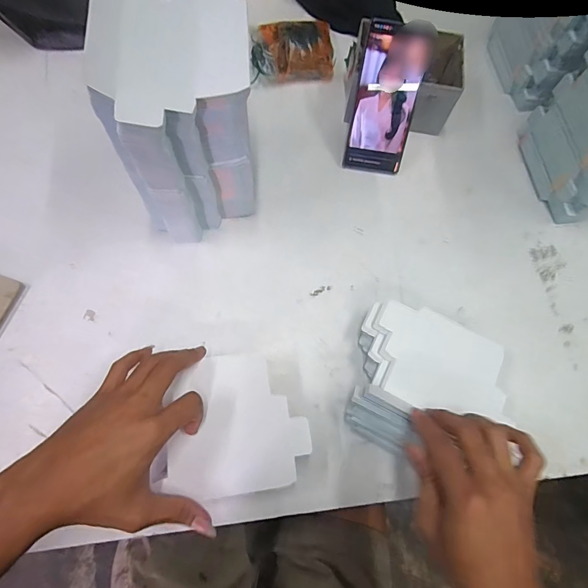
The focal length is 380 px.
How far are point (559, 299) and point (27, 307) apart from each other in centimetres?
63.5

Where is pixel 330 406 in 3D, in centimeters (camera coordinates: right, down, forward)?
(4.0, 12.2, 41.7)

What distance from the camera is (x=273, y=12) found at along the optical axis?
0.61 metres

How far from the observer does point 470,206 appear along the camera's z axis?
1.699 ft

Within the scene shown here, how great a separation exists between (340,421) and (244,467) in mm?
115

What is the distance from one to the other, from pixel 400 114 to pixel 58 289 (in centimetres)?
46.6

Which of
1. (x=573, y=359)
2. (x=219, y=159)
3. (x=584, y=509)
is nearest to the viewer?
(x=219, y=159)

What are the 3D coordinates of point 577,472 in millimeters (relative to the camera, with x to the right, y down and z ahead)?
(303, 191, 409)

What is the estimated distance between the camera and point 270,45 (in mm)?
544

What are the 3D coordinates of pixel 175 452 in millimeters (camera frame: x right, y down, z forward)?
(-108, 145, 350)

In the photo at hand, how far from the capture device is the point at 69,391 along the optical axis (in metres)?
0.41

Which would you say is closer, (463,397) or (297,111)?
(463,397)

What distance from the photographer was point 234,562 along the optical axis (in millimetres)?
431

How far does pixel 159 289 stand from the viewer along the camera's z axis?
1.494ft

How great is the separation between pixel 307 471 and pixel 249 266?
23.9 cm

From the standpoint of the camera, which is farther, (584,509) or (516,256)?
(584,509)

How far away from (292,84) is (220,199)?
244 millimetres

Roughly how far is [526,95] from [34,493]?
28.77 inches

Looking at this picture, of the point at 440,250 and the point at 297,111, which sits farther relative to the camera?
the point at 297,111

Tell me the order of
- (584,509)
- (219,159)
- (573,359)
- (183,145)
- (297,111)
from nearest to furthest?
1. (183,145)
2. (219,159)
3. (573,359)
4. (297,111)
5. (584,509)

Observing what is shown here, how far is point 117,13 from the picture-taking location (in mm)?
300

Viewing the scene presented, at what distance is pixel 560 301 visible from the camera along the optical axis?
0.47 meters

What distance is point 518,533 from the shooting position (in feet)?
0.87
